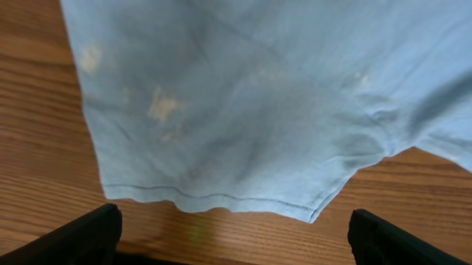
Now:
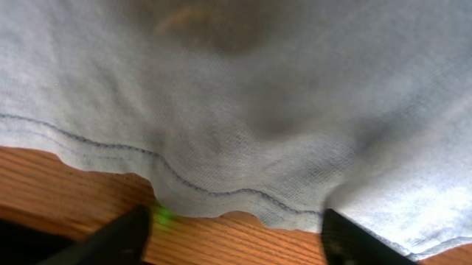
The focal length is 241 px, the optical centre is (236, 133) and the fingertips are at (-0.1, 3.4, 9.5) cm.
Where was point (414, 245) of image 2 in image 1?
[312, 205]
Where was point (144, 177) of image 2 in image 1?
[170, 200]
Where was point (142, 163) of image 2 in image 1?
[168, 193]
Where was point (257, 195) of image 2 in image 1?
[221, 196]
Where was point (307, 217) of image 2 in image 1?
[250, 202]
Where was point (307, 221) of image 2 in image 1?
[251, 204]
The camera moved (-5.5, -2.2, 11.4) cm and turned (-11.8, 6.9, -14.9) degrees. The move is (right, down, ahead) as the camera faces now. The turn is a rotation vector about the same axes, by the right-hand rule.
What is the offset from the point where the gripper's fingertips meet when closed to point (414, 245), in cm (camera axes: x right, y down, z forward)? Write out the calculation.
In image 1: (312, 205)
Lens distortion: small
With the camera's turn undone = (312, 205) rotated by (11.8, -6.9, 14.9) degrees = (265, 165)
Shift in x = 265 - 414 = -149 px
Pixels from centre = 265 - 236 = 29 px
Depth = (focal length * move right - pixels from centre * move ahead) / shift = (241 * (-5.5) - 29 * 11.4) / (-149) = (-1325.5 - 330.6) / (-149) = -1656.1 / (-149) = 11.1 cm
Right of the camera ~ 8.3 cm
Down from the camera ~ 5.3 cm
From the fingertips = (right, down, depth) - fingertips = (8.3, 5.3, 11.1) - (-0.1, 3.4, 9.5) = (8.4, 1.9, 1.6) cm
Between the fingers? no
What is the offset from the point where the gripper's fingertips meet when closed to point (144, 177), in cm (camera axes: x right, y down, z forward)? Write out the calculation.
In image 1: (170, 200)
Lens distortion: small
With the camera's turn undone = (170, 200) rotated by (11.8, -6.9, 14.9) degrees = (131, 128)
Shift in y = 128 - 177 = -49 px
Pixels from centre = 128 - 133 = -5 px
Depth = (focal length * move down - pixels from centre * move ahead) / shift = (241 * (-2.2) - (-5) * 11.4) / (-49) = (-530.2 - (-57)) / (-49) = -473.2 / (-49) = 9.7 cm
Right of the camera = (x - centre x) * depth / focal length = (144 - 236) * 9.7 / 241 = -3.7 cm
Down from the camera = (y - centre y) * depth / focal length = (177 - 133) * 9.7 / 241 = 1.8 cm
From the fingertips = (right, down, depth) - fingertips = (-3.7, 1.8, 9.7) - (-0.1, 3.4, 9.5) = (-3.6, -1.6, 0.2) cm
Between the fingers? maybe
